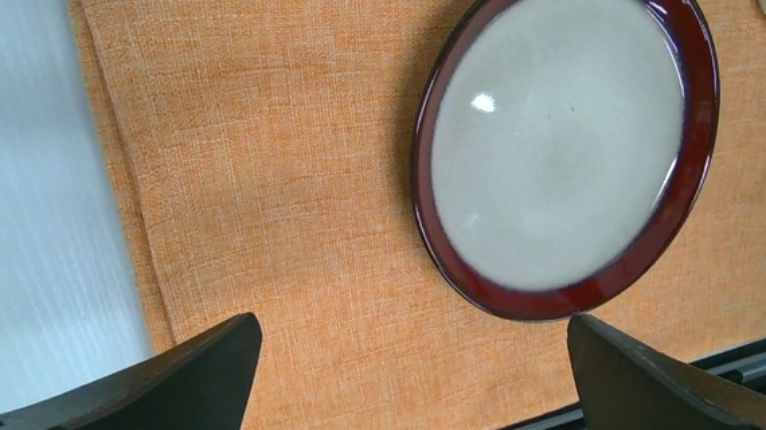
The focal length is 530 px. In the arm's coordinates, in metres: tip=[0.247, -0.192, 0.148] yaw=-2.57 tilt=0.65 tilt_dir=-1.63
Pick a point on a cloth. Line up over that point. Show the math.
Cloth: at (257, 63)
Where the gripper would land: (307, 211)
Gap right in the picture ≈ -0.017 m
Gap up in the picture ≈ 0.068 m
Picture right, in the arm's axes = (cos(yaw), sin(yaw)) = (cos(-2.57), sin(-2.57)) = (-0.841, -0.541)
Picture up, in the arm's axes = (-sin(yaw), cos(yaw)) = (0.541, -0.841)
Move = gap right · picture right + gap up · picture up = -0.017 · (-0.841, -0.541) + 0.068 · (0.541, -0.841) = (0.051, -0.048) m
New position = tip + move = (0.247, -0.192) + (0.051, -0.048) = (0.298, -0.240) m
Length of the move = √(0.051² + (-0.048)²) = 0.070 m
Lined up already (within 0.02 m)? 0.070 ≥ 0.02, so no
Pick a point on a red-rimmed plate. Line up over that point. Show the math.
Red-rimmed plate: at (538, 124)
Where the gripper would land: (307, 211)
Gap right in the picture ≈ 0.125 m
Gap up in the picture ≈ 0.036 m
Picture right, in the arm's axes = (cos(yaw), sin(yaw)) = (cos(-2.57), sin(-2.57)) = (-0.841, -0.541)
Picture up, in the arm's axes = (-sin(yaw), cos(yaw)) = (0.541, -0.841)
Move = gap right · picture right + gap up · picture up = 0.125 · (-0.841, -0.541) + 0.036 · (0.541, -0.841) = (-0.086, -0.098) m
New position = tip + move = (0.247, -0.192) + (-0.086, -0.098) = (0.161, -0.290) m
Length of the move = √((-0.086)² + (-0.098)²) = 0.130 m
Lined up already (within 0.02 m)? 0.130 ≥ 0.02, so no
